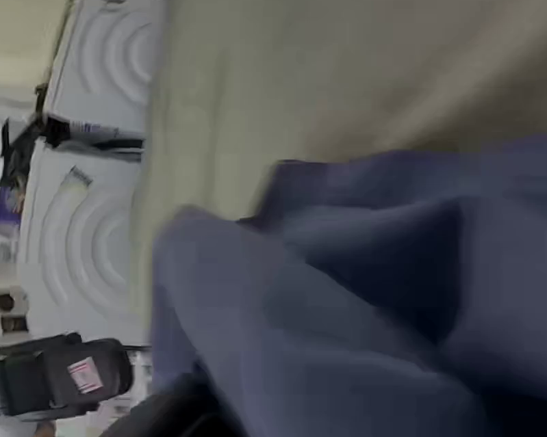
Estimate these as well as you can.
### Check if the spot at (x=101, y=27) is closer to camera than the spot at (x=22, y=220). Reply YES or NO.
NO

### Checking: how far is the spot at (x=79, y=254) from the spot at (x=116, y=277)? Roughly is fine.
130mm

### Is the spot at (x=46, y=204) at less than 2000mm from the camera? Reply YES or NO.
YES

